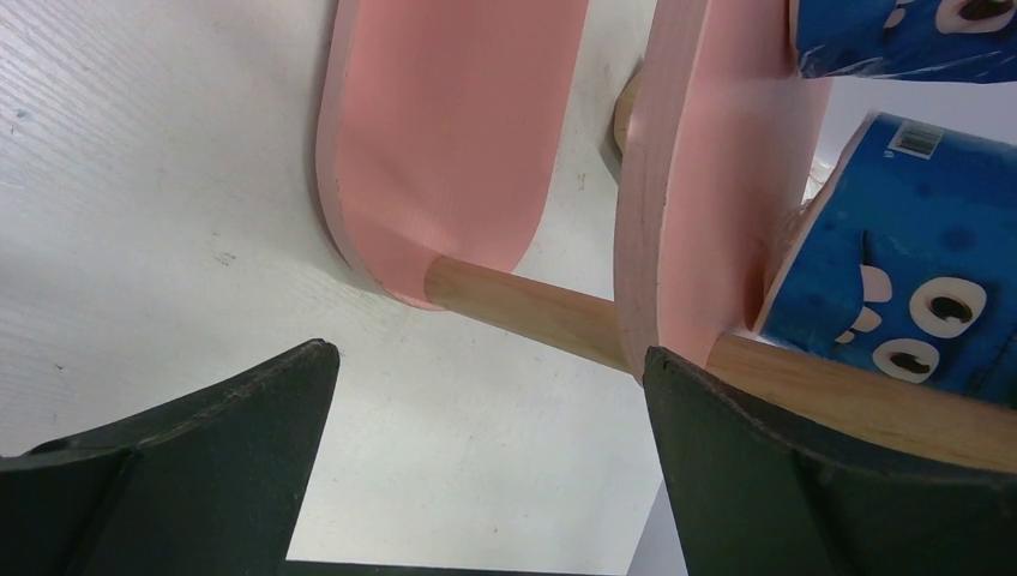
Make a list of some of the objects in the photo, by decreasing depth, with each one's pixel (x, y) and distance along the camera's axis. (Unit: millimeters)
pink wooden rack: [440, 125], 289 mm
blue cartoon package: [902, 265], 162 mm
blue cartoon package: [967, 41], 161 mm

